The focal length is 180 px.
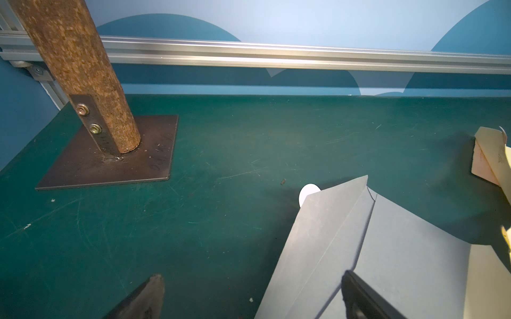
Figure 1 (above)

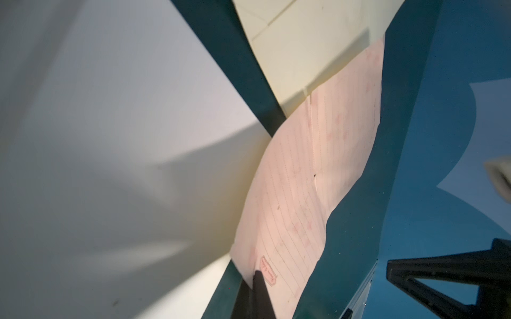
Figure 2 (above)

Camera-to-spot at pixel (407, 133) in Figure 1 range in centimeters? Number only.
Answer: 33.2
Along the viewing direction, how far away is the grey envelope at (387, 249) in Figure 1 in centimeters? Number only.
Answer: 18.2
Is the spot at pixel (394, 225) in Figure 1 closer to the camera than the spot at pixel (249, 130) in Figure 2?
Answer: No.
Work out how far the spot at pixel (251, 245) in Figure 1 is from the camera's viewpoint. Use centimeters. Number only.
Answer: 18.0
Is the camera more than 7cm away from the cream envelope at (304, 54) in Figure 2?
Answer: Yes.
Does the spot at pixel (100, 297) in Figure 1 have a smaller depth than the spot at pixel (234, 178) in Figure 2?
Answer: No.
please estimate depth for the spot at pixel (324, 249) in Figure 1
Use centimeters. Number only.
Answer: 17.6
